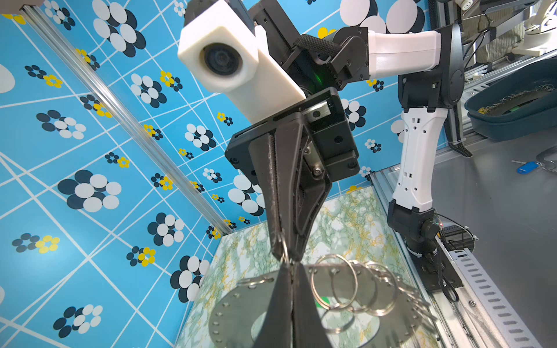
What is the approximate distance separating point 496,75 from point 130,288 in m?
1.452

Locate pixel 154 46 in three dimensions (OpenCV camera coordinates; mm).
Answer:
(-410, -336, 597)

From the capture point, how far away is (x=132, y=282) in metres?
0.571

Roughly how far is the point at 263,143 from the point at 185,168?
797 mm

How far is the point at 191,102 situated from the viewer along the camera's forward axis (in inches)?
26.87

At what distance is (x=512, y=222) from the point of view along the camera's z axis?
1.452 ft

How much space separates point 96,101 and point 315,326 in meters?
0.908

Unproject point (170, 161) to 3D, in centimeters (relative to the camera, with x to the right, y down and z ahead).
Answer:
(-48.3, -1.0, 79.8)

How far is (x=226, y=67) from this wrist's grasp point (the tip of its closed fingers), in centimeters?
10.5

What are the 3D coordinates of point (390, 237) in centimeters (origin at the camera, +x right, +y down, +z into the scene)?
(29.0, 19.4, 55.0)

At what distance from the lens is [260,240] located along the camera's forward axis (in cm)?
77.9

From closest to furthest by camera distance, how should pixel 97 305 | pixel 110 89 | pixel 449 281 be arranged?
pixel 449 281 < pixel 97 305 < pixel 110 89

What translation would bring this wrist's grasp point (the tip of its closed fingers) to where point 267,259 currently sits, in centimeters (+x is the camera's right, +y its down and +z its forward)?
(-7.3, 26.8, 59.4)

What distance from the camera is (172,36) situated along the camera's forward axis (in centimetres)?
58.3

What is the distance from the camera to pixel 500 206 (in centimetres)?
47.7

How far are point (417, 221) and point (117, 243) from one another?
796 millimetres

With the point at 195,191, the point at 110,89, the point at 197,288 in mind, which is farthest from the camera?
the point at 195,191

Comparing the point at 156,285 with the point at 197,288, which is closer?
the point at 156,285

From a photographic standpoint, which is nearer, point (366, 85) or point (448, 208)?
point (448, 208)

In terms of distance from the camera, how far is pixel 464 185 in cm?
56.4

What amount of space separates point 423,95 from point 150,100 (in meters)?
0.807

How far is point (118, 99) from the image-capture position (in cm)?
67.7

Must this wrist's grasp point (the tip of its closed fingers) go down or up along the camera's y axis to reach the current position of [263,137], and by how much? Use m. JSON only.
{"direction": "up", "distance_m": 0.069}

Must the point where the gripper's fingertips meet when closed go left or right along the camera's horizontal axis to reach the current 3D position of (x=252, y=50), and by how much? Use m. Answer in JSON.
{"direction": "left", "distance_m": 0.019}

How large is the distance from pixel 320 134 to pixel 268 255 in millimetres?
648

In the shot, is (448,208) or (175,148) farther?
(175,148)

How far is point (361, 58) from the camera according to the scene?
0.765 feet
